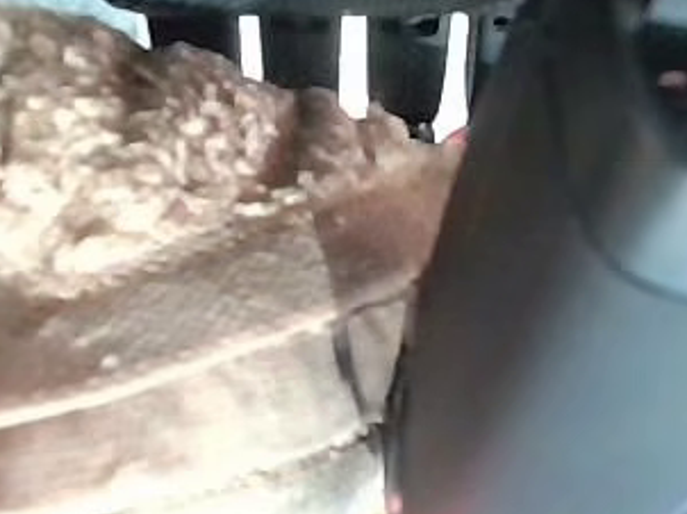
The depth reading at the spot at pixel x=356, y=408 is 10 cm.
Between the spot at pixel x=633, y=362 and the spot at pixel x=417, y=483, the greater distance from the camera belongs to the spot at pixel x=417, y=483.
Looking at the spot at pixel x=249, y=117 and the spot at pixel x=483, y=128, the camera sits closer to the spot at pixel x=483, y=128.
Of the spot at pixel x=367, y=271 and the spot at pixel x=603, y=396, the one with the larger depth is the spot at pixel x=367, y=271.
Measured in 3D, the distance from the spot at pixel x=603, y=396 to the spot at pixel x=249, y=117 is 6 cm.
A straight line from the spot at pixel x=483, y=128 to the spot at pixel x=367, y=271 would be 3 cm long.
